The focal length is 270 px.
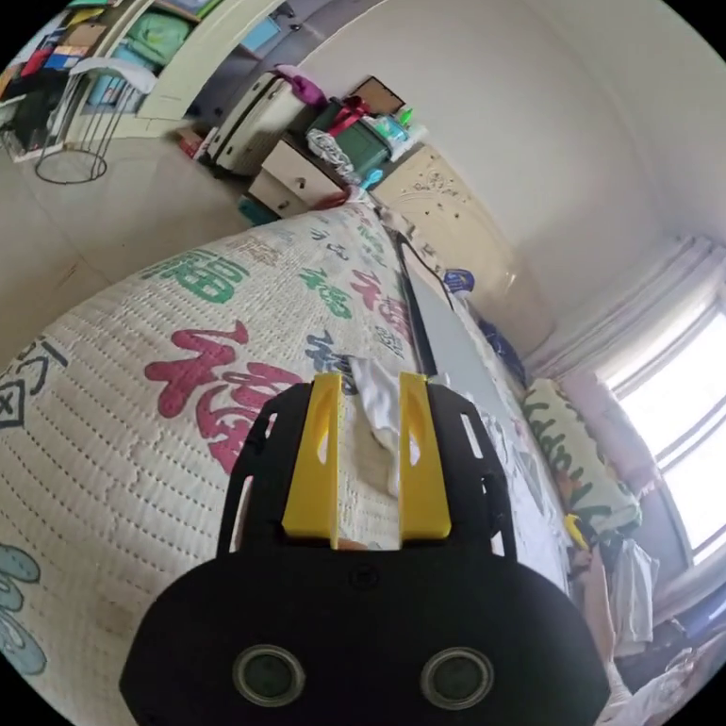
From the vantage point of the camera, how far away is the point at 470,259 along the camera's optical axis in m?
2.252

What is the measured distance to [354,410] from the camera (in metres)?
0.321

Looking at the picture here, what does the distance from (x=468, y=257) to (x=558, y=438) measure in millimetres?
1740

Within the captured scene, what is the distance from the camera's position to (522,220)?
6.697ft

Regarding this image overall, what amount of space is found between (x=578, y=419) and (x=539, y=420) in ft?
0.863

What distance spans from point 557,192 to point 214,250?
298.5 centimetres

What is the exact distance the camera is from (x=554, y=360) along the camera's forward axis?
2.272 m

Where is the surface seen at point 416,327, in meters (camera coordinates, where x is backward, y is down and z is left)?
(-0.705, -0.096, -0.144)

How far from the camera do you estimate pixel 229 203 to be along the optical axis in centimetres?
157.8

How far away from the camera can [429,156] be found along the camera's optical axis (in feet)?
6.046

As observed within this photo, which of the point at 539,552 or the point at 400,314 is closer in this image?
the point at 539,552

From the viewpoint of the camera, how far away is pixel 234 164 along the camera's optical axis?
5.229 ft

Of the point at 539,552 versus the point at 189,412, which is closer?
the point at 189,412

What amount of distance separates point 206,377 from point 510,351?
2714 mm

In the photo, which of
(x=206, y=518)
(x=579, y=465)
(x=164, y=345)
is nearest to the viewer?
(x=206, y=518)

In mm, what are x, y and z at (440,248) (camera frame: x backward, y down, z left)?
(-2195, -1033, -690)

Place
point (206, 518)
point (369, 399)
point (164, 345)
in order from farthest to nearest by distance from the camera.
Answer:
point (369, 399) > point (164, 345) > point (206, 518)

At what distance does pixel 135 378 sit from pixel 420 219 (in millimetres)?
2393

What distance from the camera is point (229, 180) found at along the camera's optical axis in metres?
1.767

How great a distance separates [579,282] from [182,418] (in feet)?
11.010

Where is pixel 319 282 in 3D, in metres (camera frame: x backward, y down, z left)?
(-0.474, -0.149, 0.082)

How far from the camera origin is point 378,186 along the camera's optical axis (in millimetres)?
1943
